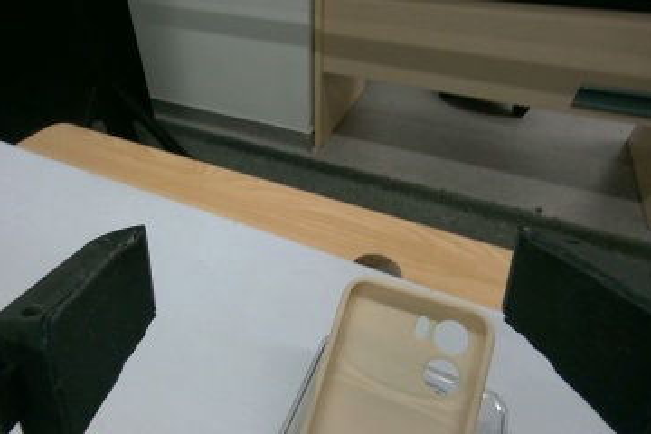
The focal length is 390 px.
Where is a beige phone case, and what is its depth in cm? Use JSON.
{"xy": [404, 333], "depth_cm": 21.6}
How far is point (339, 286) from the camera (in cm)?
34.0
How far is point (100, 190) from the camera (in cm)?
45.3
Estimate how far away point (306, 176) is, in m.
1.53
